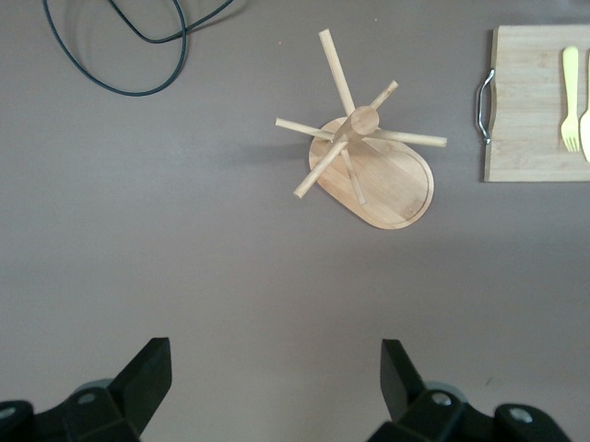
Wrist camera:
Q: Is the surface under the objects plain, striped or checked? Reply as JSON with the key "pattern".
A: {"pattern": "plain"}
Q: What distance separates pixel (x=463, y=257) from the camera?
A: about 607mm
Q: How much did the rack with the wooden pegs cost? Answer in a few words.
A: Can't tell from the photo
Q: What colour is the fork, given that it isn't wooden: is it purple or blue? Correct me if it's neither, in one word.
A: Yellow-green
